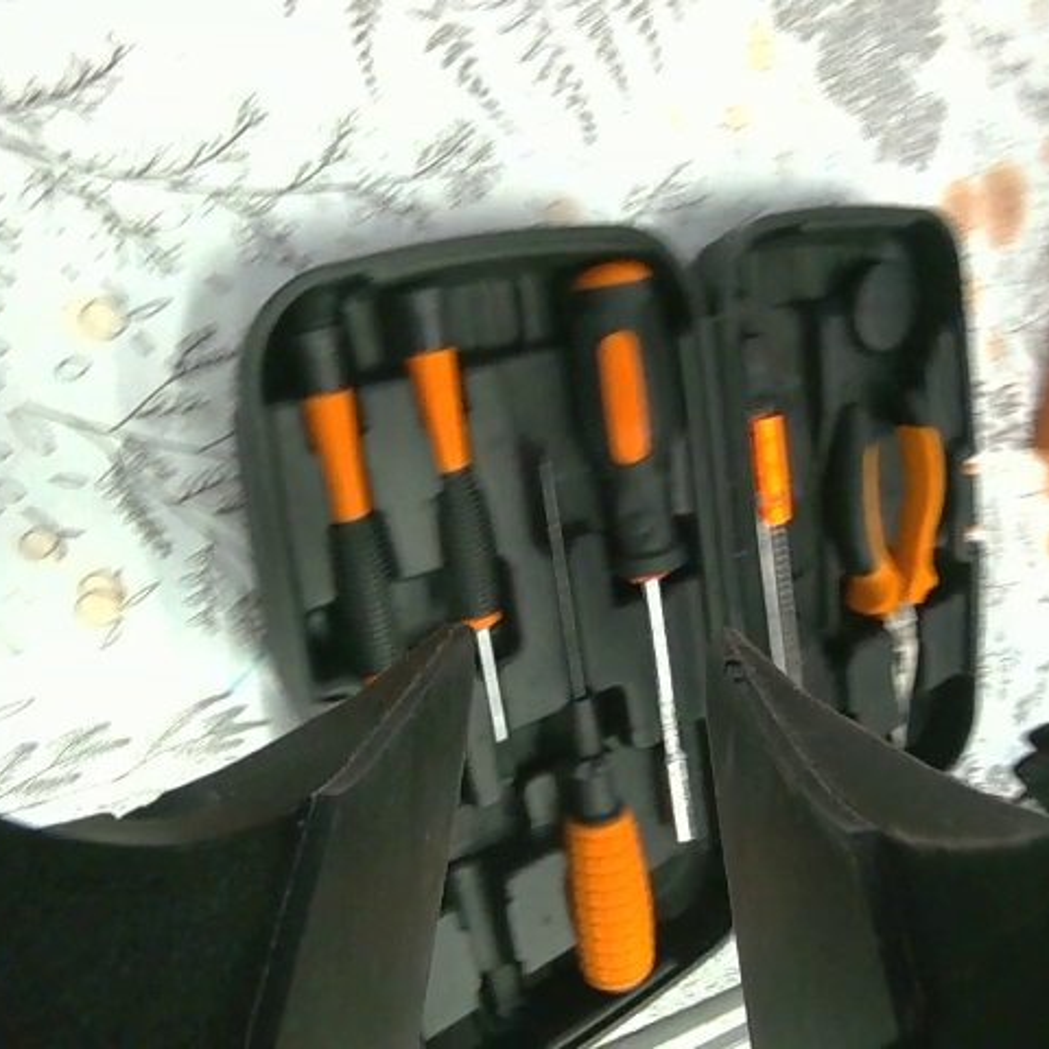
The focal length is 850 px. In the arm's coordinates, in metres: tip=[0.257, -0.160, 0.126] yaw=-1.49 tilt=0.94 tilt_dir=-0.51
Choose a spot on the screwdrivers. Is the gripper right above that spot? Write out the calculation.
Screwdrivers: pixel (623, 418)
Spot straight below the gripper: (380, 567)
Error right in the image ≈ 0.073 m
Error up in the image ≈ 0.038 m
Image right, in the arm's axes = (cos(yaw), sin(yaw)) = (cos(-1.49), sin(-1.49)) = (0.081, -0.997)
Image up, in the arm's axes = (-sin(yaw), cos(yaw)) = (0.997, 0.081)
Move = error right × image right + error up × image up = 0.073 × (0.081, -0.997) + 0.038 × (0.997, 0.081) = (0.044, -0.070) m
New position = tip + move = (0.257, -0.160) + (0.044, -0.070) = (0.301, -0.230) m
Distance to move = √(0.044² + (-0.070)²) = 0.083 m
Lined up (within 0.02 m)? 0.083 ≥ 0.02, so no
